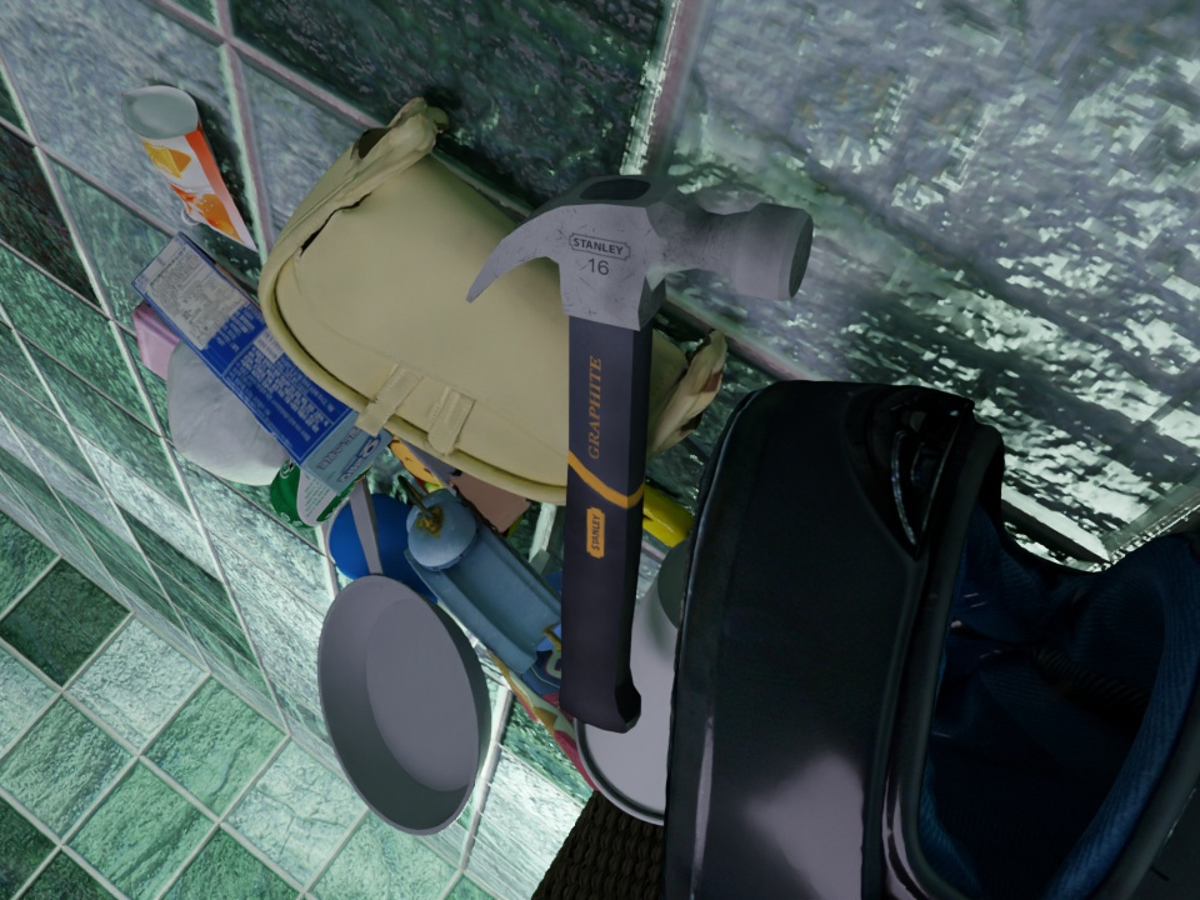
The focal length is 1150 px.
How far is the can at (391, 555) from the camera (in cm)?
95.6
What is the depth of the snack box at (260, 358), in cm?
77.6
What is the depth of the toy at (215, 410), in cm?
87.9
